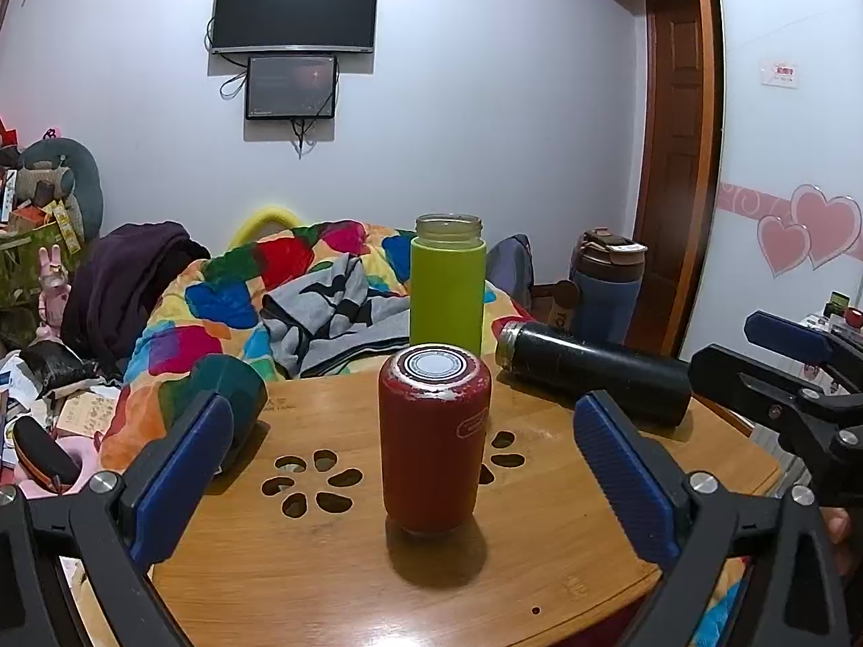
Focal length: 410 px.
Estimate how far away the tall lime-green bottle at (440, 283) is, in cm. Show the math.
Physical size: about 6.0 cm
Endpoints: (411, 282), (484, 285)
Size in the image = sqrt((484 - 411)^2 + (285 - 282)^2) = 73 px
Depth = focal length * physical size / size in the image = 410 * 6.0 / 73 = 33.7 cm
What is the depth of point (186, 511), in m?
0.078
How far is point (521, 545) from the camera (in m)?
0.226
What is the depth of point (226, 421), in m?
0.106
